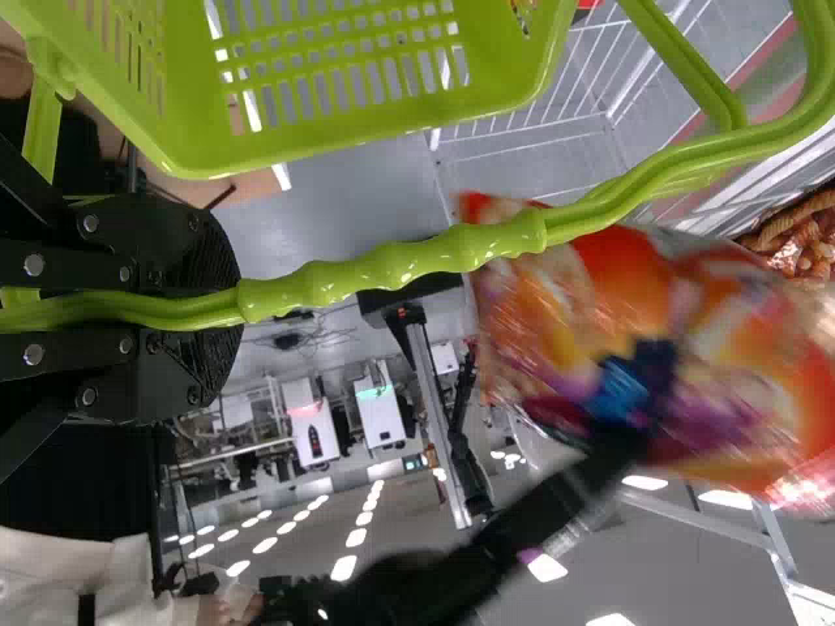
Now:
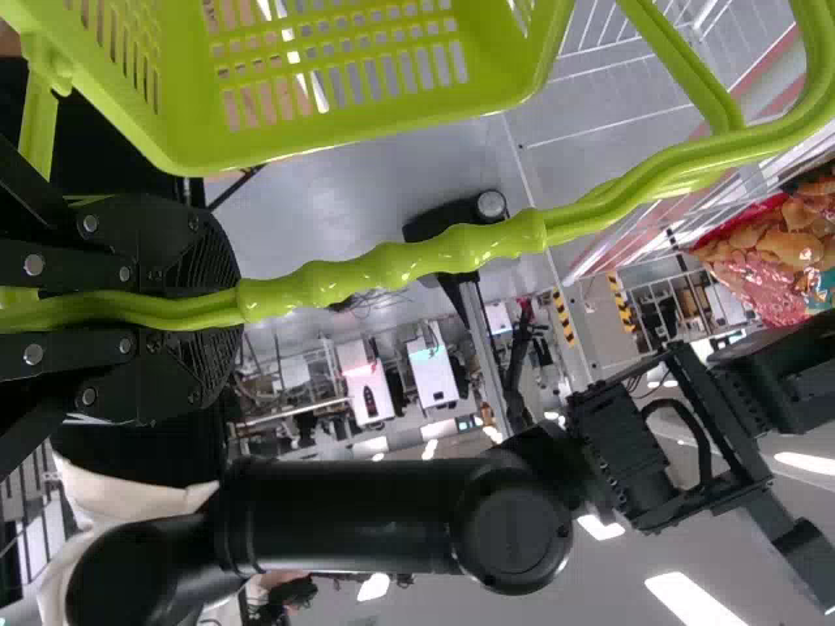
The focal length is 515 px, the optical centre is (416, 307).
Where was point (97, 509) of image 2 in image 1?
[10, 567]
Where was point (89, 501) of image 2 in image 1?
[1, 558]
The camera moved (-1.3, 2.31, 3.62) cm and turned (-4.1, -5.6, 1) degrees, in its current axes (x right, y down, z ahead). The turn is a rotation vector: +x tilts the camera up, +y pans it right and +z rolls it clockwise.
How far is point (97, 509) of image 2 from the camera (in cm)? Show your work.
Match in image 1: (10, 567)
Lens distortion: small
Corrected for the turn = (10, 567) rotated by (4.1, 5.6, -1) degrees = (101, 513)
Shift in x = 101 - 97 = 4 px, too small to triangulate
Depth ~ 110.6 cm
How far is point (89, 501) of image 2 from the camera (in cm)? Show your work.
Match in image 1: (1, 558)
Lens distortion: small
Corrected for the turn = (1, 558) rotated by (4.1, 5.6, -1) degrees = (93, 505)
Shift in x = 93 - 89 = 4 px, too small to triangulate
Depth ~ 110.5 cm
